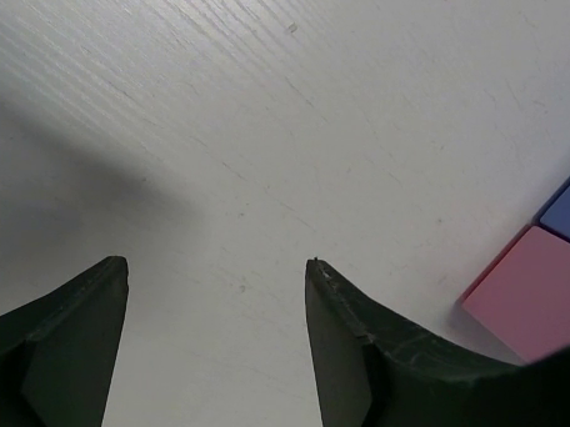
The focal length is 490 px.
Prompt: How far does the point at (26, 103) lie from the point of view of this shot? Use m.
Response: Around 0.158 m.

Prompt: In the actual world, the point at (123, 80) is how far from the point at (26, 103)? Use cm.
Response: Around 3.4 cm.

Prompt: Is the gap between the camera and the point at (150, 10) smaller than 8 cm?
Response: No.

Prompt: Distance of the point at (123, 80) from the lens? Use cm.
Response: Around 17.1 cm.

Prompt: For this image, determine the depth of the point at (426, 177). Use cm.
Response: Around 27.1 cm.

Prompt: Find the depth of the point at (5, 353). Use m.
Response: Around 0.071 m.

